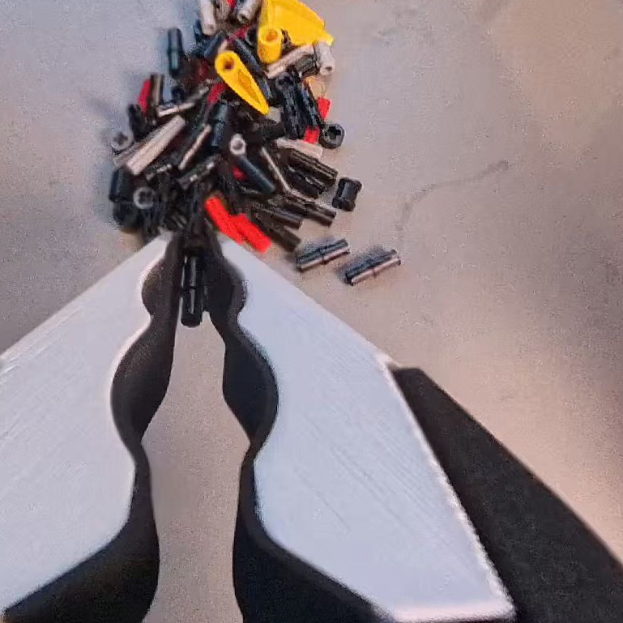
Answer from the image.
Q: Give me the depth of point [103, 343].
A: That's 9.6 cm.
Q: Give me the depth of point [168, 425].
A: That's 18.1 cm.
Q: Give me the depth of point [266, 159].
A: That's 19.4 cm.
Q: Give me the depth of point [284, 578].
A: That's 7.0 cm.
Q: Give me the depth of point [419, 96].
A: That's 21.6 cm.
